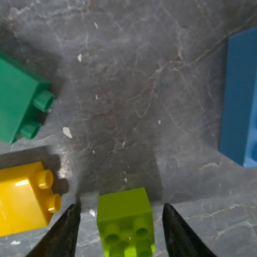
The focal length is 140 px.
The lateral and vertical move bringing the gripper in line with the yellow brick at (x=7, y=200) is 6.1 cm left and 2.3 cm up.
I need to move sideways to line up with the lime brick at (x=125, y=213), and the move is 0.1 cm right.
